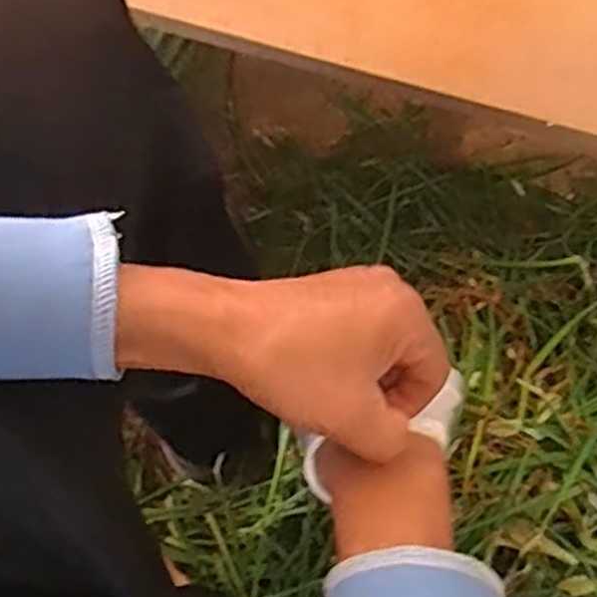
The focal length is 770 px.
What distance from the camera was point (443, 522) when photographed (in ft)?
1.094

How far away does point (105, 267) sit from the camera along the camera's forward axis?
311 mm

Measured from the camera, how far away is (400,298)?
332 millimetres

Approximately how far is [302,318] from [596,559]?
14.64 inches

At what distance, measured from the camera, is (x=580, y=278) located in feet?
2.166

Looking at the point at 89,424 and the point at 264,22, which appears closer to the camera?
the point at 89,424

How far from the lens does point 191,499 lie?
0.723 meters

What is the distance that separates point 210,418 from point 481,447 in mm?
219

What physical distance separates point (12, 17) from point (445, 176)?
0.460 meters

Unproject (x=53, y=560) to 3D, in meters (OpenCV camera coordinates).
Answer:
(-0.110, 0.122, 0.382)

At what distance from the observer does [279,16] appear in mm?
498

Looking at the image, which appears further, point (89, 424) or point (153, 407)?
point (153, 407)

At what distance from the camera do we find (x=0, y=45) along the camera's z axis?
1.221 ft

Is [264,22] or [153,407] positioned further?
[153,407]

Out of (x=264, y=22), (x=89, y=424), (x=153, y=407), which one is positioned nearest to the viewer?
(x=89, y=424)

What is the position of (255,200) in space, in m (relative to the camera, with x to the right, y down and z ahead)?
(-0.038, -0.097, 0.802)

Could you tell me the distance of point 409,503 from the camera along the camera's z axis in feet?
1.086

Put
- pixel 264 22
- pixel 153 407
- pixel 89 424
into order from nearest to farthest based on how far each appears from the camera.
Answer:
pixel 89 424 < pixel 264 22 < pixel 153 407

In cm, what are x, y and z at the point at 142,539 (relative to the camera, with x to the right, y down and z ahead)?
(-7.2, 11.6, 38.8)

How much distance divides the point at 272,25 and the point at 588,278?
34.8 cm

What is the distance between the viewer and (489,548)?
531mm

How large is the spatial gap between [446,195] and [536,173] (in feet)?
0.333

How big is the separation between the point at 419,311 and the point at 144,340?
113 mm
